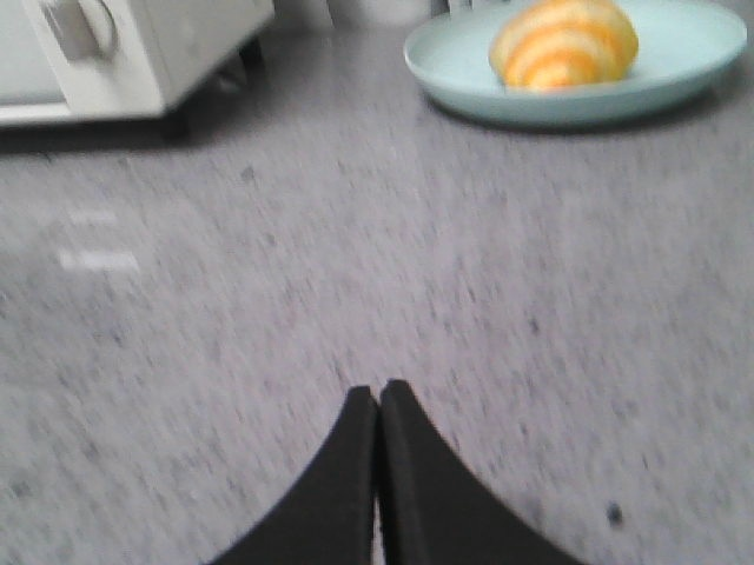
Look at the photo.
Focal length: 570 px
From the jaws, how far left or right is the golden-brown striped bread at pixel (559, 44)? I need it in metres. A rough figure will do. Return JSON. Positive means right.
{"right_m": 0.10}
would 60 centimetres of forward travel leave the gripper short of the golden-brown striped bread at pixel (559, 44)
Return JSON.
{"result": false}
